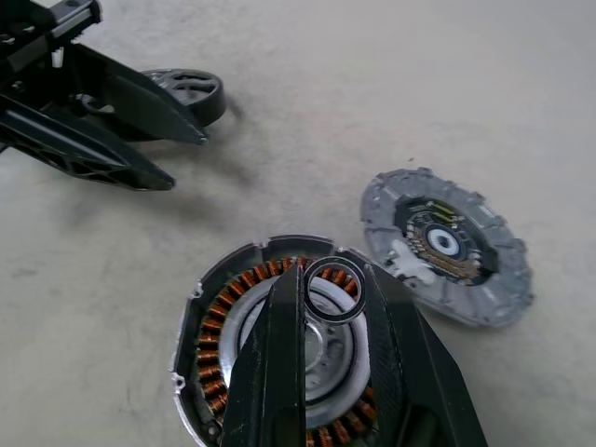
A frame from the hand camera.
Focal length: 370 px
From the camera's point of view, is point [142, 250] or point [469, 169] farther away? Return JSON. -> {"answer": "point [469, 169]"}
Find the distance between point [469, 169] and point [37, 351]. In inches, please. Round it. Return JSON. -> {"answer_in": 9}
Determine whether point [356, 354] is located at a distance greater than 3 in from the camera. Return JSON. -> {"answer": true}
Identify the one closer to the camera: point [37, 351] or point [481, 238]. Return JSON. -> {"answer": "point [37, 351]"}
In this picture, how far from the camera is point [450, 147] (inches)? Round it. Return JSON. -> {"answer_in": 8}
